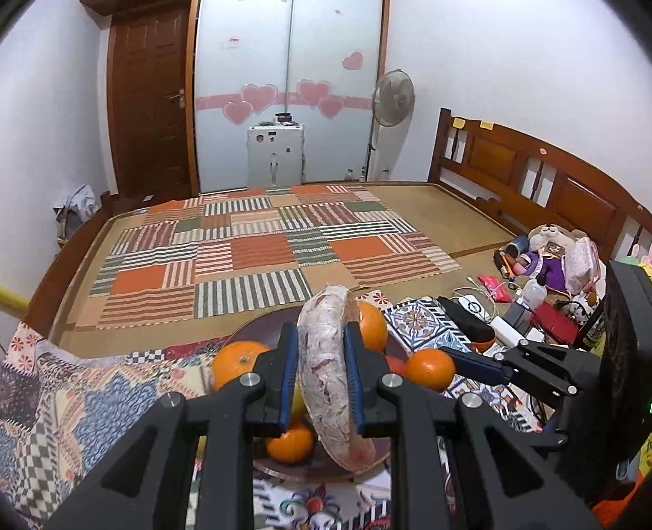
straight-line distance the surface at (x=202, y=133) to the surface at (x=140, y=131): 2.9 ft
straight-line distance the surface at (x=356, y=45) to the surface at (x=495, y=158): 4.7 ft
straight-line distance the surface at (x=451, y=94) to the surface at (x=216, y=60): 5.3 ft
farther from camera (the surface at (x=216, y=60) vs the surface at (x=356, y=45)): the surface at (x=356, y=45)
